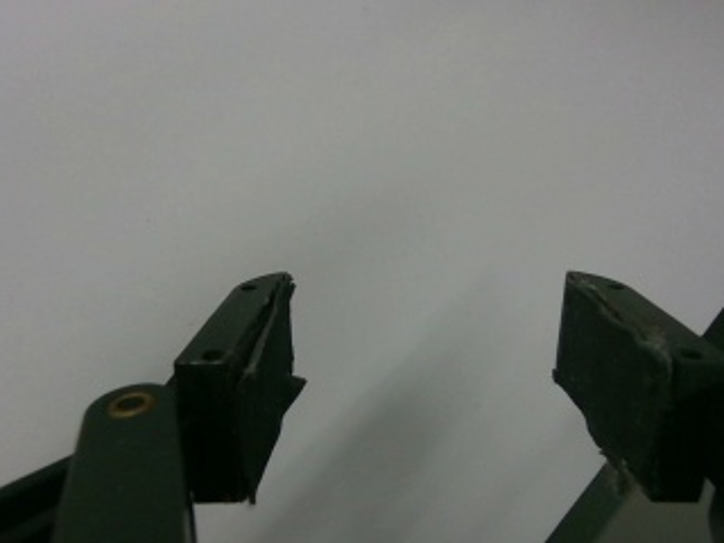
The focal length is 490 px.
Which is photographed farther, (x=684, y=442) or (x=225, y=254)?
(x=225, y=254)

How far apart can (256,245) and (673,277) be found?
0.526ft

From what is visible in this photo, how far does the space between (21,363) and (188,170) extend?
85mm

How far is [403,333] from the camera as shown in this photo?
17.4cm

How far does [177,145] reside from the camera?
7.68 inches

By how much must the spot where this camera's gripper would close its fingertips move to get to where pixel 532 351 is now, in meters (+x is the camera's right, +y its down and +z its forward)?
(0.046, 0.021, 0.060)

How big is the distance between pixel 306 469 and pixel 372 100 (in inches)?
5.72

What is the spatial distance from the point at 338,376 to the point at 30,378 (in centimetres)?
9.7

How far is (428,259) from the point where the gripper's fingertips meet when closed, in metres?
0.072

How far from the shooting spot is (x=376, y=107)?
0.673 feet

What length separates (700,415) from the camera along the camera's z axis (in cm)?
7.0

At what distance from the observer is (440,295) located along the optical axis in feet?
0.586

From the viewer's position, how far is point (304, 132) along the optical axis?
0.655 feet

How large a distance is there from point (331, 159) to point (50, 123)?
0.111 meters

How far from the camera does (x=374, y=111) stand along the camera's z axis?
0.671ft

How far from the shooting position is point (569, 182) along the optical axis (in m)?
0.197

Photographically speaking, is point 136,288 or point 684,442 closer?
point 684,442

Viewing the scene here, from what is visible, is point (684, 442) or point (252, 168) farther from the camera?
point (252, 168)

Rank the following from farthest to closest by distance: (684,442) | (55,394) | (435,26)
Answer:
(435,26), (55,394), (684,442)

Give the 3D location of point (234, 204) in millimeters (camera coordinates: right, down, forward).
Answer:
(-48, -25, 187)

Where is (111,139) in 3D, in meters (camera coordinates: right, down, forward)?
(-0.097, -0.052, 0.196)

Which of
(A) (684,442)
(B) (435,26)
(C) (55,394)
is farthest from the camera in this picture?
(B) (435,26)

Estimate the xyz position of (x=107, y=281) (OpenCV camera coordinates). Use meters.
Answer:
(-0.087, 0.003, 0.173)

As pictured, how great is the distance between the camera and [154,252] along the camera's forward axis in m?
0.178

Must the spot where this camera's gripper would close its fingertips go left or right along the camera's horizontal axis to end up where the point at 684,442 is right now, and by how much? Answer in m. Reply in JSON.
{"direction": "right", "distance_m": 0.033}

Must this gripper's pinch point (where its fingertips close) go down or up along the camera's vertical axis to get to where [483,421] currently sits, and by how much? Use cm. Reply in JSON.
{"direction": "down", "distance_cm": 4.3}

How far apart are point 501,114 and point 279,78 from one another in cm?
9.5
